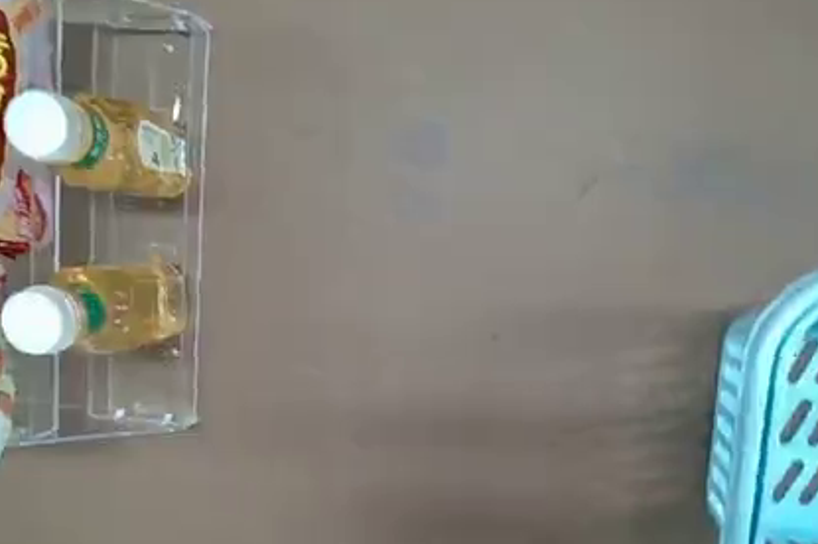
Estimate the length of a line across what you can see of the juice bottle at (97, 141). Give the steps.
Physical size ~ 5.8 cm
Edge pixels: (89, 188), (105, 99)
Apparent size = sqrt((105 - 89)**2 + (188 - 99)**2) = 90 px
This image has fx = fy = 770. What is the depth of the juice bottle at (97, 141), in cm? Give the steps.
Depth = focal length * physical size / apparent size = 770 * 5.8 / 90 = 49.6 cm
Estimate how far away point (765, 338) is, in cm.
39.9
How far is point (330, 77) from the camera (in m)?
0.571
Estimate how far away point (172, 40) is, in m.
0.575
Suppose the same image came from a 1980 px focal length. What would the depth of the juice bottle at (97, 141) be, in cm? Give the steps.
Depth = focal length * physical size / apparent size = 1980 * 5.8 / 90 = 127.6 cm
